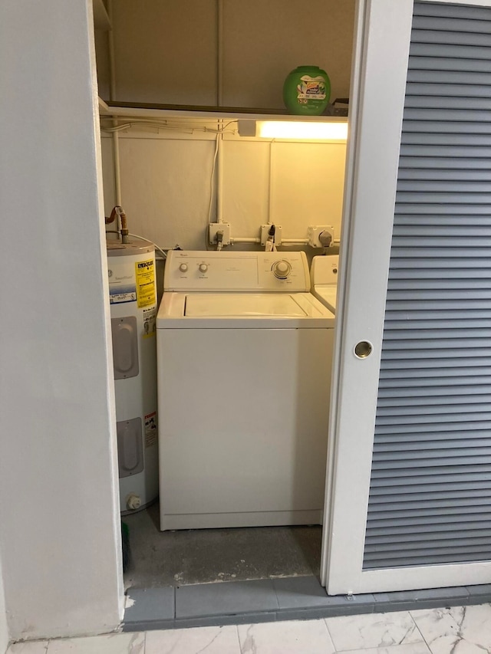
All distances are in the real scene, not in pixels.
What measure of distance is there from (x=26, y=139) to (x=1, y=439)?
31.7 inches

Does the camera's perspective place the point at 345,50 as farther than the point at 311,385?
Yes

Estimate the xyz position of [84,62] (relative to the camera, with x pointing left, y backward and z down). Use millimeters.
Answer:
(389, -1229, -641)

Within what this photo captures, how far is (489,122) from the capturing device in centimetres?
146

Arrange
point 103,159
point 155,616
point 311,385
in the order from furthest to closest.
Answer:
point 103,159 → point 311,385 → point 155,616

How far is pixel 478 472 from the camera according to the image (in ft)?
5.60

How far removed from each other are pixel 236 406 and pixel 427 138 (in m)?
1.13

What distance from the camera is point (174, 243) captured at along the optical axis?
97.3 inches

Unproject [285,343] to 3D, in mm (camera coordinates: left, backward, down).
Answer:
(-149, -1916, 61)

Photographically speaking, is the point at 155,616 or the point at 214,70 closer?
the point at 155,616

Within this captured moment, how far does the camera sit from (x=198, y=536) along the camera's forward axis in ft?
6.71

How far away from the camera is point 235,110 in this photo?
222 centimetres

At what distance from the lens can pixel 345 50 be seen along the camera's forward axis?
239cm

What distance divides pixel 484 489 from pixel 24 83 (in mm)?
1832

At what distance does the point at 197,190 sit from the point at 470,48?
4.40 feet

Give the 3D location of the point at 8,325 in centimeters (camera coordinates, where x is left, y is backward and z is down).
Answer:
(63, -135, 0)

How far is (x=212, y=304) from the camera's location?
6.89ft

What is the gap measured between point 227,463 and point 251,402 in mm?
273

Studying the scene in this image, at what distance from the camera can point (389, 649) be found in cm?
159

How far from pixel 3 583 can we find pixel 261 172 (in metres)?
1.96

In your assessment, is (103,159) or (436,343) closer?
(436,343)

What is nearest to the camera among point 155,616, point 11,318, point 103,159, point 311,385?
point 11,318

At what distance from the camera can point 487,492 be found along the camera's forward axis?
1728 mm
